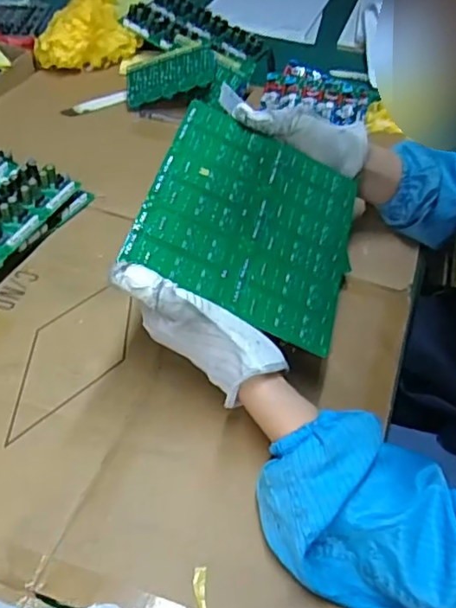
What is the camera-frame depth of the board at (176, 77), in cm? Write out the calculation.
Edge pixels: (126, 90), (215, 59)
Real size across the line of sight ~ 13.3 cm
Size in the image = sqrt((215 - 126)**2 + (90 - 59)**2) = 94 px
Focal length ~ 580 px
Depth = focal length * real size / size in the image = 580 * 13.3 / 94 = 82.1 cm
